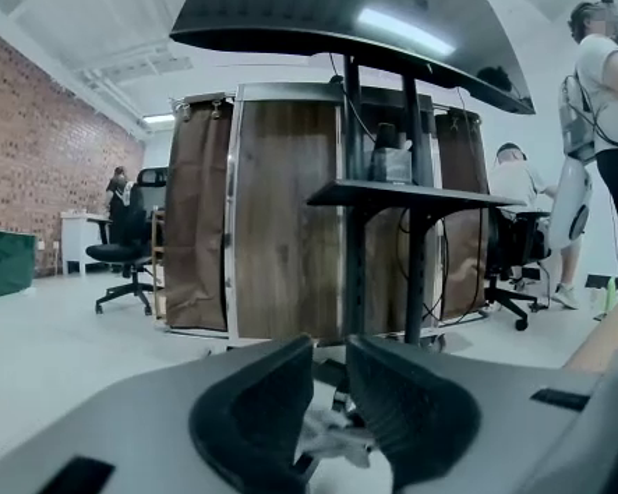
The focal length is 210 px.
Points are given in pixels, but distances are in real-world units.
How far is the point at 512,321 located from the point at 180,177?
79.47 inches

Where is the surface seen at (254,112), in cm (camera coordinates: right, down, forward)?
(-22.1, -51.2, 71.0)

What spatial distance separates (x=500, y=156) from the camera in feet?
4.110

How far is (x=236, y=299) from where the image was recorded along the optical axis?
2.393 feet

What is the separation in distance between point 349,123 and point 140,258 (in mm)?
1727

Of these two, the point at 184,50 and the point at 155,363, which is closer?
the point at 155,363

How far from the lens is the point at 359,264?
0.560 m

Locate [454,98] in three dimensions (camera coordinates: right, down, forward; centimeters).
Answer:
(63.7, -65.7, 66.7)

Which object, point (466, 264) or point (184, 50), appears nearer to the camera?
point (466, 264)

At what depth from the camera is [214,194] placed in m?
0.760

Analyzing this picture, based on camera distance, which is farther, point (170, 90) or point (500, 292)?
point (170, 90)

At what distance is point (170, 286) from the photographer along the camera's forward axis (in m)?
0.754

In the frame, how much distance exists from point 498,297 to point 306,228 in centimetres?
143.9

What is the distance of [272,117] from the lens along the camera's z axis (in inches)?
28.16

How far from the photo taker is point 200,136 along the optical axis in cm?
73.6

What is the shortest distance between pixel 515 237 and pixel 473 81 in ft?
3.207

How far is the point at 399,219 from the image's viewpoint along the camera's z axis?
28.09 inches

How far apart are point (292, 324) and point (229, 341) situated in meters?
0.246

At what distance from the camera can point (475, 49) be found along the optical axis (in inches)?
15.80

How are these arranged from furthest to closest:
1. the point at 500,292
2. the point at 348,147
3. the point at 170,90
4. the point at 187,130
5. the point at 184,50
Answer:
the point at 170,90 > the point at 184,50 > the point at 500,292 > the point at 187,130 > the point at 348,147

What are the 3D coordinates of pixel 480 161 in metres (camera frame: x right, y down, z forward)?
(0.726, -0.356, 0.676)

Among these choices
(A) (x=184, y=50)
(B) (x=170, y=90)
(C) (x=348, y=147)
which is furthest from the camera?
(B) (x=170, y=90)

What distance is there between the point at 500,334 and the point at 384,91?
1.459 metres
